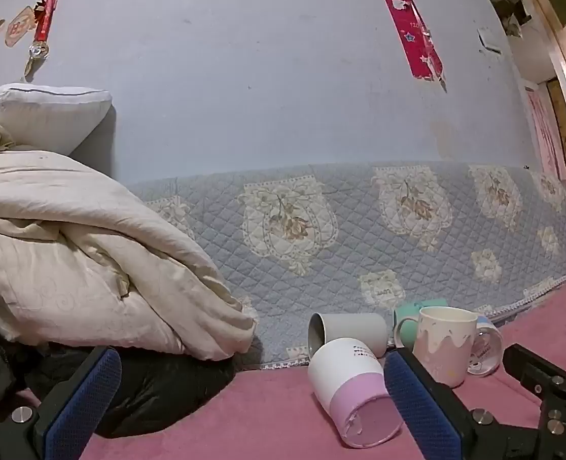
Checking: how far is the surface at <227, 61> from the surface at <298, 149>? Use a full sentence.

In the real scene, the surface at <227, 61> and the surface at <298, 149> are separated by 30.2 centimetres, point to point.

Which is the closer of the two, the surface at <311, 135> or the surface at <82, 271>? Use a full sentence.

Of the two, the surface at <311, 135> and the surface at <82, 271>, the one nearest the camera is the surface at <82, 271>.

What's the camera's distance to the surface at <113, 381>? Use a full sentence.

The image puts the surface at <113, 381> at a depth of 8.4 centimetres.

